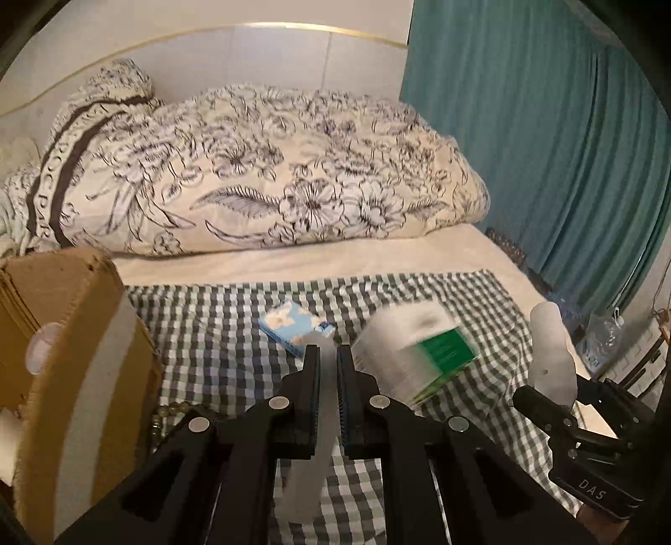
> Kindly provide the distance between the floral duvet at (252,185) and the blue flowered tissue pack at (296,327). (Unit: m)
0.228 meters
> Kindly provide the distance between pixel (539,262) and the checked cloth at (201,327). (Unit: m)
2.462 meters
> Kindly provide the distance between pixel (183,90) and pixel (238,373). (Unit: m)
1.142 meters
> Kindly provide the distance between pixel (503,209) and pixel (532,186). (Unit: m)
0.317 meters
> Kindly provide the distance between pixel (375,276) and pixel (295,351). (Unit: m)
0.173 meters
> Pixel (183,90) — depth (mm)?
719 millimeters
